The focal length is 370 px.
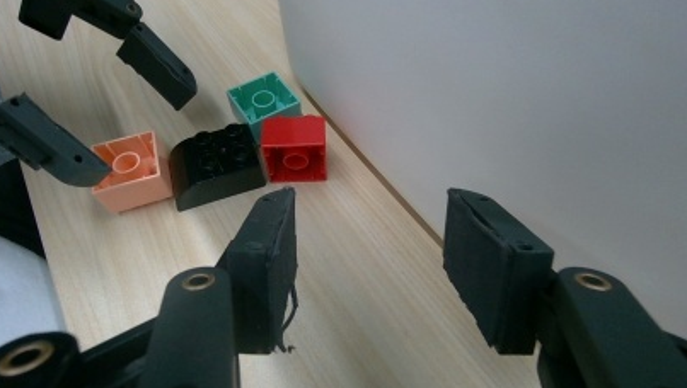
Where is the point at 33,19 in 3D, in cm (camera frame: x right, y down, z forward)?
(-14.5, -8.2, 17.0)

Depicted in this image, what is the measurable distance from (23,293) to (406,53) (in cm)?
23.0

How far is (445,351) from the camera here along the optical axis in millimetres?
160

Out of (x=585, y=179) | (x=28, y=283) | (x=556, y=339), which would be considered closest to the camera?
(x=556, y=339)

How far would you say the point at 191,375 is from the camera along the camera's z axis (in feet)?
0.157

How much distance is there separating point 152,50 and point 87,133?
0.269 ft

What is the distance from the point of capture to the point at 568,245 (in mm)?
116

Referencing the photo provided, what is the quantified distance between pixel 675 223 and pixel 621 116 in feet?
0.092

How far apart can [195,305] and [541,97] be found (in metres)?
0.095

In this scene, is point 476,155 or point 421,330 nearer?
point 476,155

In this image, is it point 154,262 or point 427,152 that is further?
point 154,262

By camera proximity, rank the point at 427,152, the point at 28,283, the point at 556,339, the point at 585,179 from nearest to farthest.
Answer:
1. the point at 556,339
2. the point at 585,179
3. the point at 427,152
4. the point at 28,283

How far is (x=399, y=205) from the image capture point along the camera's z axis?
7.84 inches

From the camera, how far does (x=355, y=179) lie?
0.207 meters

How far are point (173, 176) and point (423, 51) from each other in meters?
0.140

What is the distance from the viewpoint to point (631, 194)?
0.090 meters

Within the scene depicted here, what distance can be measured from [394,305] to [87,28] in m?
0.300

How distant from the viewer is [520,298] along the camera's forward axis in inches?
2.81

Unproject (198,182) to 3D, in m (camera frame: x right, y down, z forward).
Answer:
(-0.071, -0.005, 0.181)

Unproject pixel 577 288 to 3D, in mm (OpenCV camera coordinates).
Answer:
(40, 16, 63)

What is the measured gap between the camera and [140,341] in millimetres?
63

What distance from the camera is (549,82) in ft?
0.305

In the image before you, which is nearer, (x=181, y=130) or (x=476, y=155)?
(x=476, y=155)
